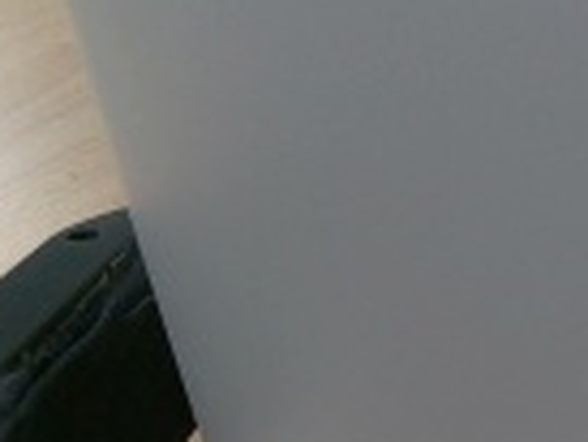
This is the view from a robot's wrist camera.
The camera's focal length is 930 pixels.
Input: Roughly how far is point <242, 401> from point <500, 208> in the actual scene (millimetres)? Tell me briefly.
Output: Just about 30 mm.
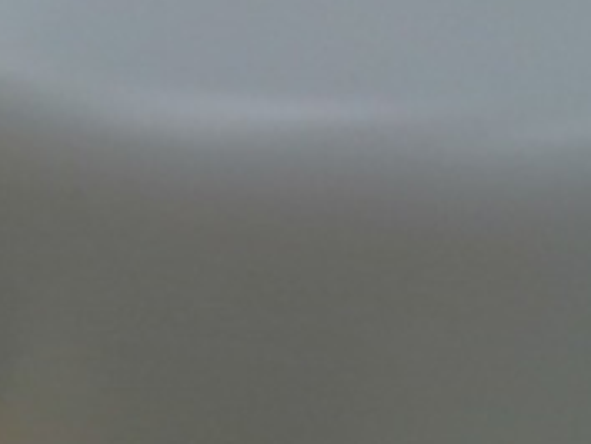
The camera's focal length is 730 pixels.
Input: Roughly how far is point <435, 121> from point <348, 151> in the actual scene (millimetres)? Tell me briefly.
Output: Just about 5 mm.
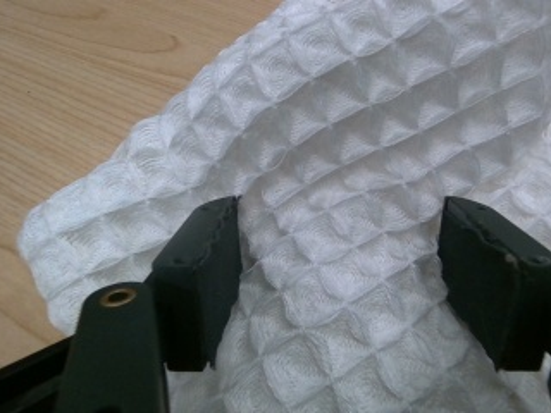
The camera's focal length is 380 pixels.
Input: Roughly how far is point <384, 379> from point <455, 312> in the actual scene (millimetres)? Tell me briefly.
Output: Just about 23 mm.
